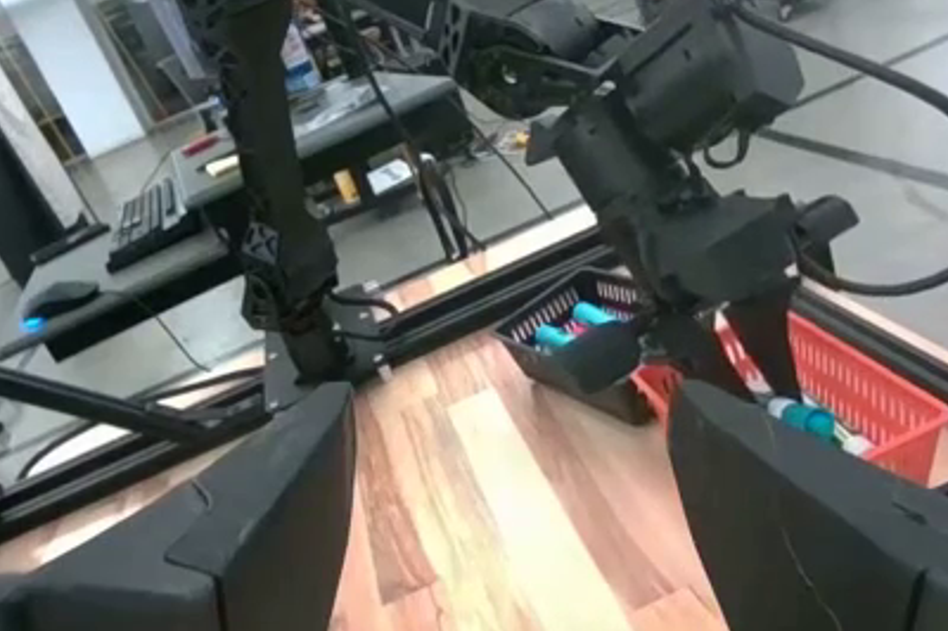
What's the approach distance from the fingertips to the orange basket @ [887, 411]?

10.9 in

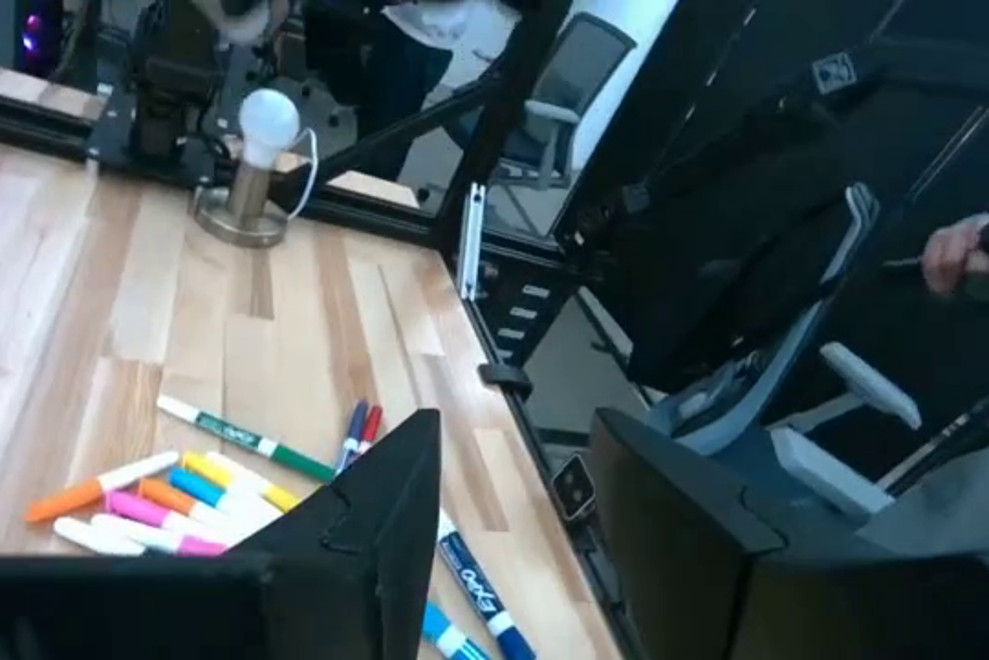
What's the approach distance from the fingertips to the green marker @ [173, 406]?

11.3 in

